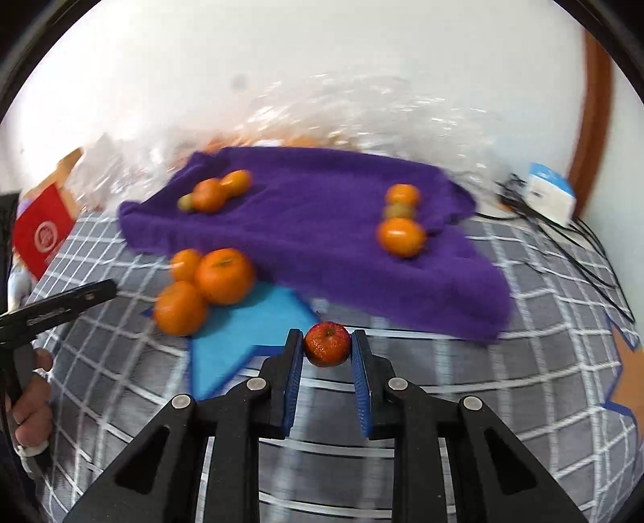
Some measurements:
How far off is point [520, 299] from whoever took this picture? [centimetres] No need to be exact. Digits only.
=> 17
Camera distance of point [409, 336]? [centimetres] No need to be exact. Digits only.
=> 16
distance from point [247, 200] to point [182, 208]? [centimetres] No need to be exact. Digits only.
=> 8
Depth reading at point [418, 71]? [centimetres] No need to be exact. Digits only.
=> 30
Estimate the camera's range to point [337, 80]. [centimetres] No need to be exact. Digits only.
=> 34
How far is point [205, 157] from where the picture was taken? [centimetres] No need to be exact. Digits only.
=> 31
